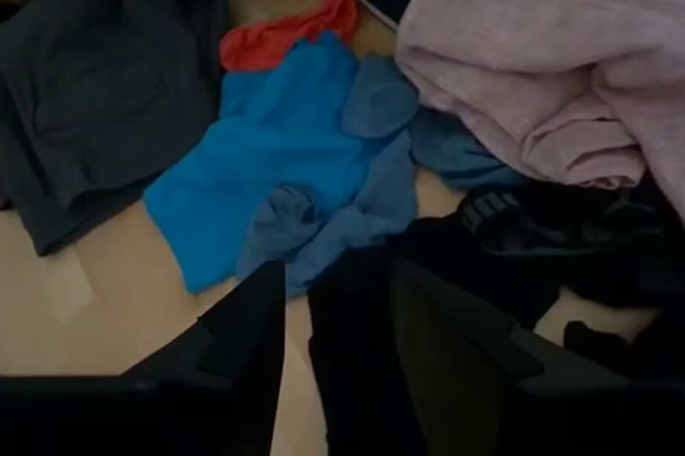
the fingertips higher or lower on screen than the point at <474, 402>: Higher.
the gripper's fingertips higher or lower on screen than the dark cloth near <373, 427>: Higher.
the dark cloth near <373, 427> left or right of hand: Right.
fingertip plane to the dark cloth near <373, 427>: 6 inches.
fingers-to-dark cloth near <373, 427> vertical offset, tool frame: Down: 8 inches.
